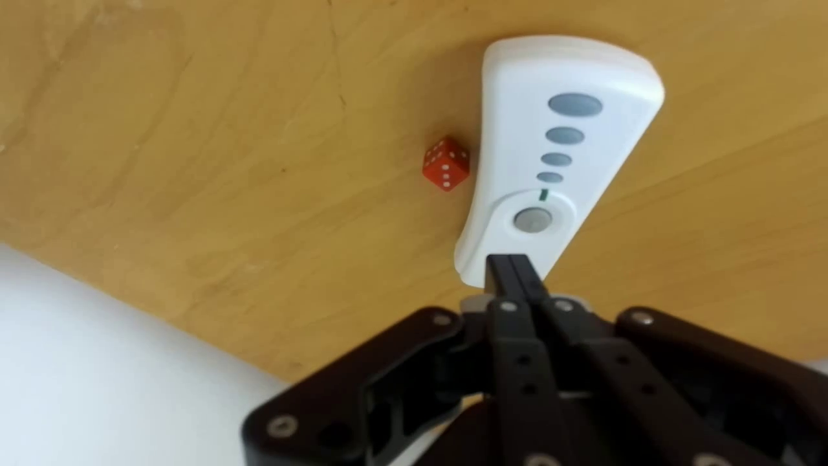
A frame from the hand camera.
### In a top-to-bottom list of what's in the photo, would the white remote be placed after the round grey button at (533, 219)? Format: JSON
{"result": "no"}

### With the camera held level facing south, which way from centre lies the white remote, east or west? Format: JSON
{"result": "west"}

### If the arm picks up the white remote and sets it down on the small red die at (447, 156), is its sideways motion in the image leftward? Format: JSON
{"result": "yes"}

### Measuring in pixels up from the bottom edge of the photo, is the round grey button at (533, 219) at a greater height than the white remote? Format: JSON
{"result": "no"}

